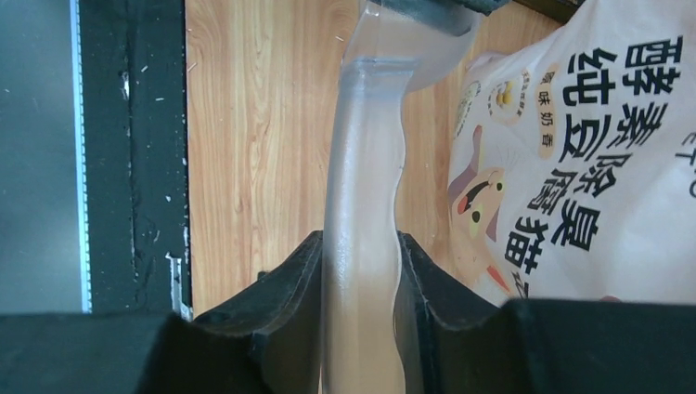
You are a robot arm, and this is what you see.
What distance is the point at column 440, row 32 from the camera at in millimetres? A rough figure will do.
124 millimeters
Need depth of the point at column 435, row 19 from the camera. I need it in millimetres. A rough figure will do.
122 millimeters
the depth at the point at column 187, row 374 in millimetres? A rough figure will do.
38 millimeters
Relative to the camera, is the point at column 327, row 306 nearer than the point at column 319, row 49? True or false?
true
